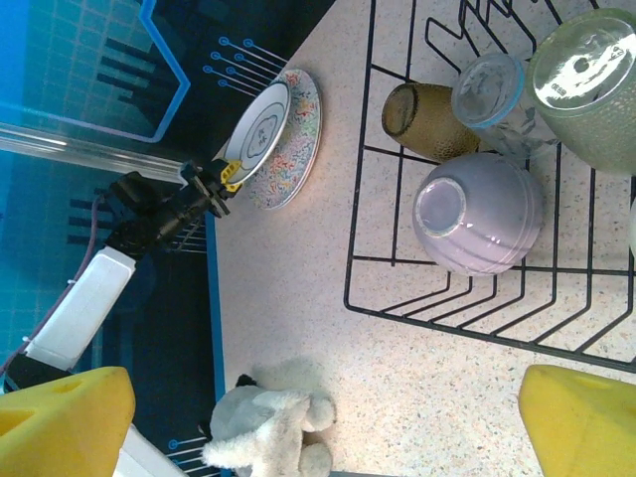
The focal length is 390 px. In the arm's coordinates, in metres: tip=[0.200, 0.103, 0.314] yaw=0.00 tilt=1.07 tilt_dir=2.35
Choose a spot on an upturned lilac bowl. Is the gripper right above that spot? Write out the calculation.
Upturned lilac bowl: at (477, 214)
Where the gripper would land: (605, 350)
Gap right in the image ≈ -0.083 m
Gap up in the image ≈ 0.101 m
Image right, in the arm's axes = (cos(yaw), sin(yaw)) = (cos(0.00), sin(0.00)) = (1.000, 0.000)
Image up, in the arm's axes = (-sin(yaw), cos(yaw)) = (0.000, 1.000)
Move = gap right × image right + gap up × image up = -0.083 × (1.000, 0.000) + 0.101 × (0.000, 1.000) = (-0.083, 0.101) m
Target = tip + move = (0.200, 0.103) + (-0.083, 0.101) = (0.117, 0.204) m
Distance to move = √((-0.083)² + 0.101²) = 0.131 m
Lined up (within 0.02 m)? 0.131 ≥ 0.02, so no
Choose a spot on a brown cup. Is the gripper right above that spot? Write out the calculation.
Brown cup: at (422, 121)
Where the gripper would land: (605, 350)
Gap right in the image ≈ -0.119 m
Gap up in the image ≈ 0.194 m
Image right, in the arm's axes = (cos(yaw), sin(yaw)) = (cos(0.00), sin(0.00)) = (1.000, 0.000)
Image up, in the arm's axes = (-sin(yaw), cos(yaw)) = (0.000, 1.000)
Move = gap right × image right + gap up × image up = -0.119 × (1.000, 0.000) + 0.194 × (0.000, 1.000) = (-0.119, 0.194) m
Target = tip + move = (0.200, 0.103) + (-0.119, 0.194) = (0.081, 0.297) m
Distance to move = √((-0.119)² + 0.194²) = 0.228 m
Lined up (within 0.02 m)? 0.228 ≥ 0.02, so no
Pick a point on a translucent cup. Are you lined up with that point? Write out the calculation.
Translucent cup: at (492, 89)
Where the gripper would land: (605, 350)
Gap right in the image ≈ -0.050 m
Gap up in the image ≈ 0.188 m
Image right, in the arm's axes = (cos(yaw), sin(yaw)) = (cos(0.00), sin(0.00)) = (1.000, 0.000)
Image up, in the arm's axes = (-sin(yaw), cos(yaw)) = (0.000, 1.000)
Move = gap right × image right + gap up × image up = -0.050 × (1.000, 0.000) + 0.188 × (0.000, 1.000) = (-0.050, 0.188) m
Target = tip + move = (0.200, 0.103) + (-0.050, 0.188) = (0.150, 0.291) m
Distance to move = √((-0.050)² + 0.188²) = 0.195 m
Lined up (within 0.02 m)? 0.195 ≥ 0.02, so no
